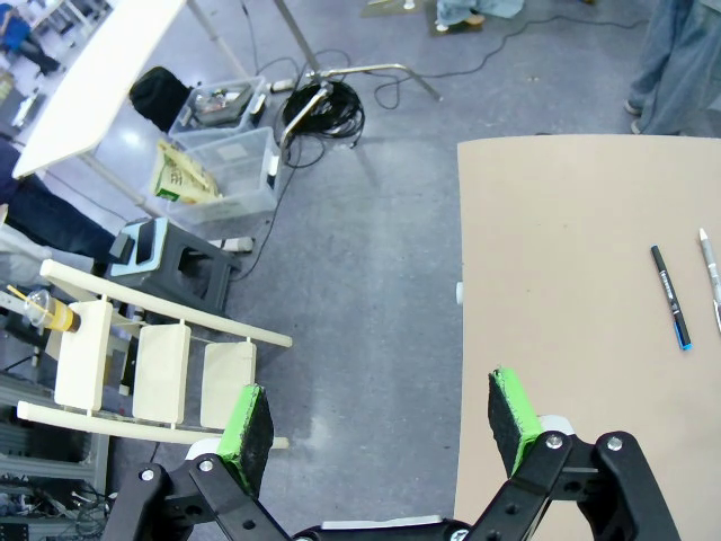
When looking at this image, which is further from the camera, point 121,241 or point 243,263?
point 243,263

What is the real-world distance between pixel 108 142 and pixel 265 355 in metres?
2.26

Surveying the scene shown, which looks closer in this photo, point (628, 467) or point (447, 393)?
point (628, 467)

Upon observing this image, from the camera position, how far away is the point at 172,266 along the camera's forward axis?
1.37 metres

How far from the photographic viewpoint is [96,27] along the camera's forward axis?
3765mm

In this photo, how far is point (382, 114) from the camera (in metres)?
1.78

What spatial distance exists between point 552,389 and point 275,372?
122.5cm

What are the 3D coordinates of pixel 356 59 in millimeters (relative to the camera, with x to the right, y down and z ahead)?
(-16, -1162, 1986)

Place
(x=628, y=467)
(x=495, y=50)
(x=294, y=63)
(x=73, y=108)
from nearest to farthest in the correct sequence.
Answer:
(x=628, y=467)
(x=73, y=108)
(x=495, y=50)
(x=294, y=63)

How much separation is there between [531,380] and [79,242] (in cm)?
179.6

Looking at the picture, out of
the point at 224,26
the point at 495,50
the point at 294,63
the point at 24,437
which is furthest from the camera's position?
the point at 224,26

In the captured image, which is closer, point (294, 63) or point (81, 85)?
point (81, 85)

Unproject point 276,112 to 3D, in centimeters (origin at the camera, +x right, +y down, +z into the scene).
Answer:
(-44.0, -86.6, 201.9)

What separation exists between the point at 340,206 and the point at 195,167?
2.429 feet

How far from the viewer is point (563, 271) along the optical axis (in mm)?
438

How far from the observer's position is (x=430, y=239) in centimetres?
148.1

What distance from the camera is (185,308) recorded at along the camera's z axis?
3.923 feet

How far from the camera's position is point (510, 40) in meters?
1.73

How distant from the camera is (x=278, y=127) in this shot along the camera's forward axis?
195.4cm

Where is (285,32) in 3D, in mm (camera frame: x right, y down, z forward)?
(-493, -1621, 2358)

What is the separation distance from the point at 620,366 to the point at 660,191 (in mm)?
244

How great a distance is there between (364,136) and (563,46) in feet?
3.71

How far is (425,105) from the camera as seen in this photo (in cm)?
172.1
